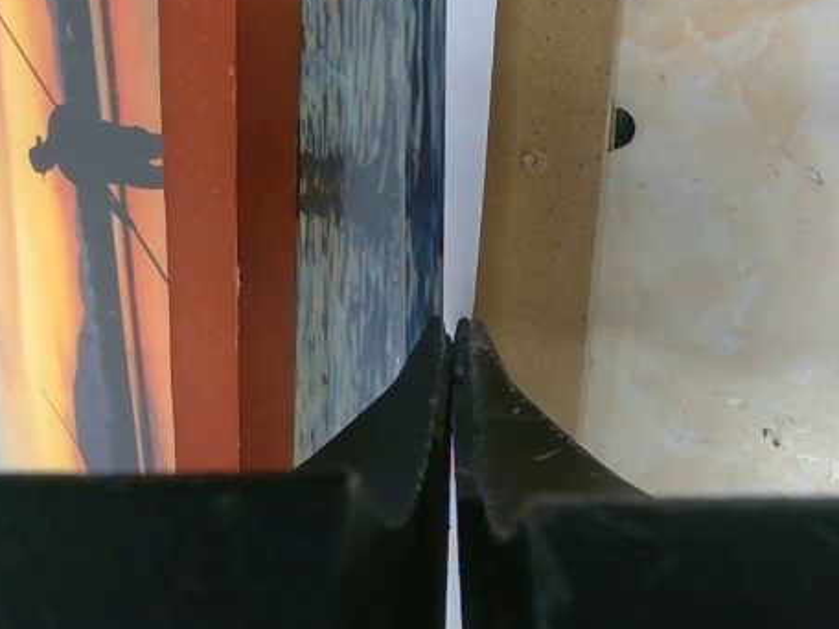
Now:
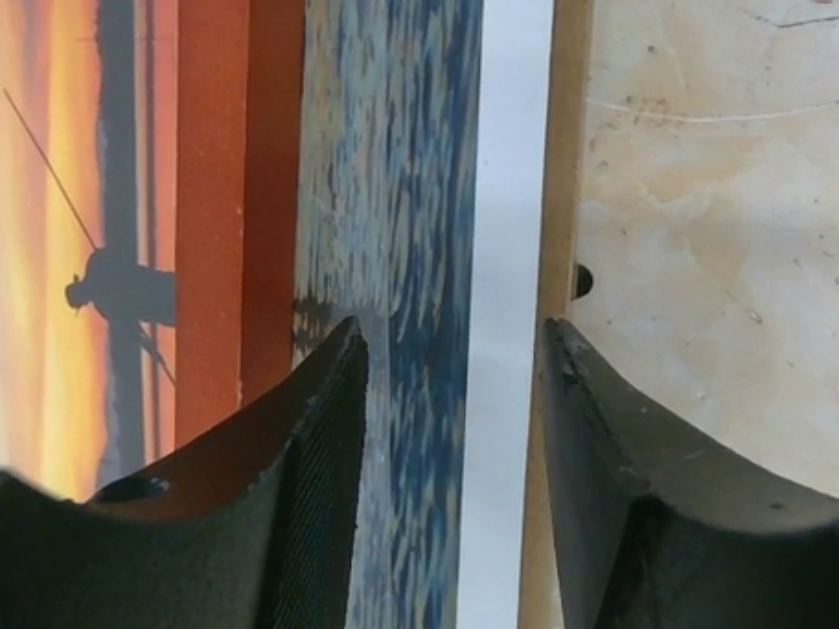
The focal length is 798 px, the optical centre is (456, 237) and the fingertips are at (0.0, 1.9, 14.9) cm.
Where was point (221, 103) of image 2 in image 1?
out of view
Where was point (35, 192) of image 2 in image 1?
out of view
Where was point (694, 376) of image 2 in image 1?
[738, 246]
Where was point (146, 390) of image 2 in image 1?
[119, 259]
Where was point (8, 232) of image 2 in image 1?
out of view
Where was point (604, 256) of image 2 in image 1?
[639, 107]
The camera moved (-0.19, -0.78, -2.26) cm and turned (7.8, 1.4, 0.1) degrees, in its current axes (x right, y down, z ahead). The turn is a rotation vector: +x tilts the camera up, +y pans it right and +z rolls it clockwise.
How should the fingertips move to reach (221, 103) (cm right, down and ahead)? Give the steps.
Match in image 1: out of view, so can't triangulate
Depth ~ 17.2 cm
Right of the camera = (x - centre x) * depth / focal length = (221 - 456) * 17.2 / 798 = -5.1 cm
Down from the camera = (y - centre y) * depth / focal length = (103 - 237) * 17.2 / 798 = -2.9 cm
Offset = (right, down, depth) - fingertips = (-5.1, -2.9, 17.2) - (0.0, 1.9, 14.9) = (-5.1, -4.8, 2.3) cm
If I closed now, would that point be between the fingertips? no
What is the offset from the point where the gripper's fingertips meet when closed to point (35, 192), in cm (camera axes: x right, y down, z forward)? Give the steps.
Match in image 1: out of view, so can't triangulate
Depth ~ 23.5 cm
Right of the camera = (x - centre x) * depth / focal length = (35 - 456) * 23.5 / 798 = -12.4 cm
Down from the camera = (y - centre y) * depth / focal length = (192 - 237) * 23.5 / 798 = -1.3 cm
Offset = (right, down, depth) - fingertips = (-12.4, -1.3, 23.5) - (0.0, 1.9, 14.9) = (-12.4, -3.2, 8.6) cm
If I closed now, would that point be between the fingertips? no
